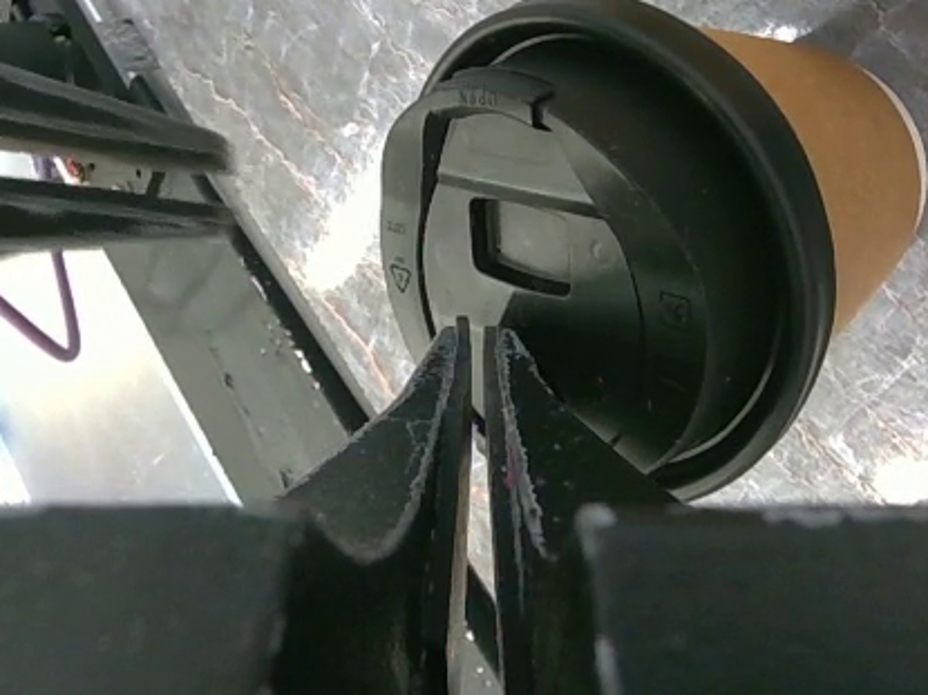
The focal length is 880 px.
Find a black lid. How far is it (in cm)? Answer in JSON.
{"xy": [600, 191], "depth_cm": 11.8}
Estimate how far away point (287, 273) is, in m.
0.39
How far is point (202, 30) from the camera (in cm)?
39.7
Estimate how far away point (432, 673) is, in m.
0.06
